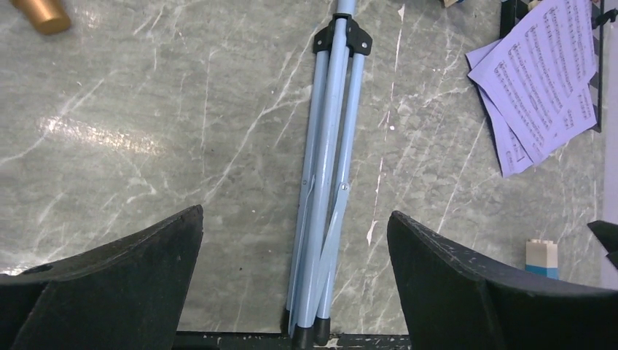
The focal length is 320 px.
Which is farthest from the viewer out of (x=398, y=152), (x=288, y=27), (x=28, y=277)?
(x=398, y=152)

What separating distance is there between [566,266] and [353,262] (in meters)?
0.483

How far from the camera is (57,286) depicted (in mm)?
62

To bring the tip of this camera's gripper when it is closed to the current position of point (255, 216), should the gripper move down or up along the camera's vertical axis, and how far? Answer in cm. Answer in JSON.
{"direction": "down", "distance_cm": 2.2}

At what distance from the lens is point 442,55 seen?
1.493ft

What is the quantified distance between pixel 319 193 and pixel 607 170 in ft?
2.445

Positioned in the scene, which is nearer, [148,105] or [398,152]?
[148,105]

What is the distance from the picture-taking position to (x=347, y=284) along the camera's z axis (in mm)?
362

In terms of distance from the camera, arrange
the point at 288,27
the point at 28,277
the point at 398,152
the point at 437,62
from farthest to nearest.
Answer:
the point at 437,62 > the point at 398,152 > the point at 288,27 > the point at 28,277

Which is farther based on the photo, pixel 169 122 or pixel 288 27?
pixel 288 27

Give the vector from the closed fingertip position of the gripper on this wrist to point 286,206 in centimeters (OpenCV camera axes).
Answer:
(-1.7, 1.4, 18.3)

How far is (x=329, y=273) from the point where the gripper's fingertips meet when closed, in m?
0.174

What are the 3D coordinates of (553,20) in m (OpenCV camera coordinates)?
(0.386, -0.246, 0.490)

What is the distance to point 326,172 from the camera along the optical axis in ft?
0.984

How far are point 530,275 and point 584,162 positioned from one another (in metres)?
0.754

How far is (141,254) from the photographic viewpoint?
93 mm

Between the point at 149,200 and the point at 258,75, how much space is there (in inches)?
6.35

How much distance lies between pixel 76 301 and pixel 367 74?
380 millimetres

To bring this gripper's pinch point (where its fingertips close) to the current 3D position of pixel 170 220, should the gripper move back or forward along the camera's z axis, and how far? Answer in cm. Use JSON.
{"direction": "back", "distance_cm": 2.9}

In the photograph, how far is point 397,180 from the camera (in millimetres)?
404

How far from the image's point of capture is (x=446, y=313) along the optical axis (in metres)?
0.086

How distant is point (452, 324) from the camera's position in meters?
0.082

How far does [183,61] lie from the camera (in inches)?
11.54

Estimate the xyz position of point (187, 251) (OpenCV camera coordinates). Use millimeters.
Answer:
(-49, 31, 129)

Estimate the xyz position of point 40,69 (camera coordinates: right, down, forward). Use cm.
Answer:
(-21.0, -8.4, 24.5)

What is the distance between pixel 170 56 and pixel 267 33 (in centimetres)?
10.3

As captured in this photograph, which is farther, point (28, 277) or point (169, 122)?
point (169, 122)
